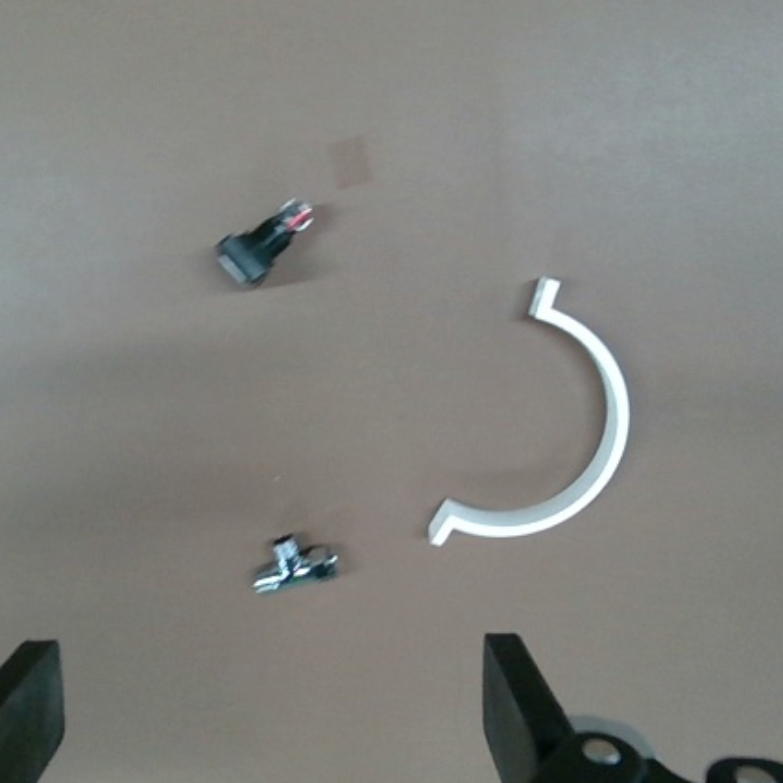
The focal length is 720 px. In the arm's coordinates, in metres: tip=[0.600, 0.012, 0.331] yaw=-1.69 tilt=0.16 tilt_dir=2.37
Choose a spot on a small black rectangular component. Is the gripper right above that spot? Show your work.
Small black rectangular component: at (261, 250)
Going straight down, the gripper lands at: (353, 369)
Error right in the picture ≈ -0.055 m
Error up in the picture ≈ 0.083 m
Picture right, in the arm's axes = (cos(yaw), sin(yaw)) = (cos(-1.69), sin(-1.69)) = (-0.119, -0.993)
Picture up, in the arm's axes = (-sin(yaw), cos(yaw)) = (0.993, -0.119)
Move = error right × picture right + error up × picture up = -0.055 × (-0.119, -0.993) + 0.083 × (0.993, -0.119) = (0.089, 0.045) m
Goal = tip + move = (0.600, 0.012) + (0.089, 0.045) = (0.689, 0.057) m
Distance to move = √(0.089² + 0.045²) = 0.100 m
Lined up (within 0.02 m)? 0.100 ≥ 0.02, so no
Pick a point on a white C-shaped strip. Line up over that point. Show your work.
White C-shaped strip: at (617, 429)
Going straight down, the gripper lands at: (353, 369)
Error right in the picture ≈ 0.175 m
Error up in the picture ≈ -0.037 m
Picture right, in the arm's axes = (cos(yaw), sin(yaw)) = (cos(-1.69), sin(-1.69)) = (-0.119, -0.993)
Picture up, in the arm's axes = (-sin(yaw), cos(yaw)) = (0.993, -0.119)
Move = error right × picture right + error up × picture up = 0.175 × (-0.119, -0.993) + (-0.037) × (0.993, -0.119) = (-0.058, -0.169) m
Goal = tip + move = (0.600, 0.012) + (-0.058, -0.169) = (0.542, -0.157) m
Distance to move = √((-0.058)² + (-0.169)²) = 0.179 m
Lined up before moving (within 0.02 m)? 0.179 ≥ 0.02, so no
